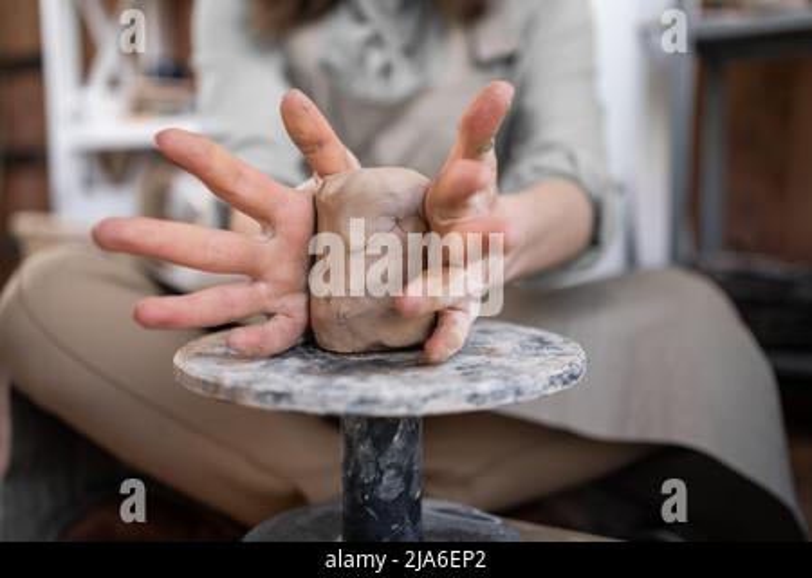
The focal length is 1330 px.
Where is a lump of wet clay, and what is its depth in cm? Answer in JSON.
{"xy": [376, 217], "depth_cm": 83.4}
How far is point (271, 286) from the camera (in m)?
0.835
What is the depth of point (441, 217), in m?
0.814
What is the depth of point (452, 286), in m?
0.795
